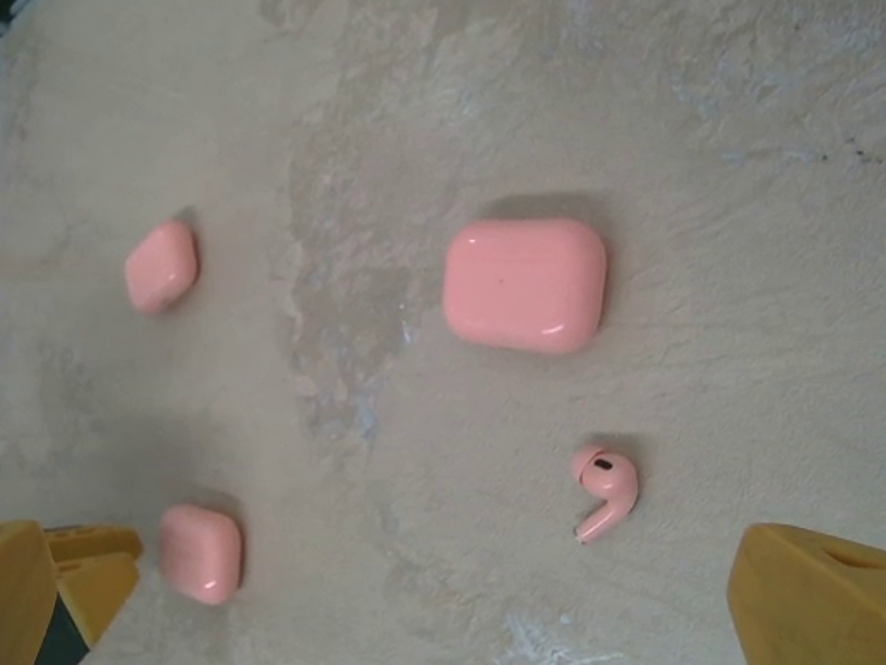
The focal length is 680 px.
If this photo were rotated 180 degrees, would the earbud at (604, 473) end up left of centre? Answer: Yes
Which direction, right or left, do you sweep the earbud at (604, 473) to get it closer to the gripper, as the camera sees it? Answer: Left
